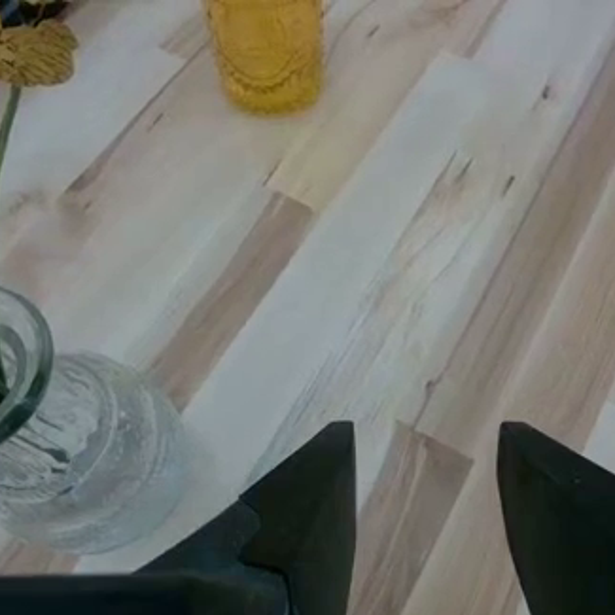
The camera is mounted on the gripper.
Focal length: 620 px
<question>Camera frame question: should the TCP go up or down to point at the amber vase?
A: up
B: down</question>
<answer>A</answer>
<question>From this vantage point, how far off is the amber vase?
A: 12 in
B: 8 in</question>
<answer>A</answer>
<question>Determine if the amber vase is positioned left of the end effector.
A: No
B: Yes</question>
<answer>B</answer>
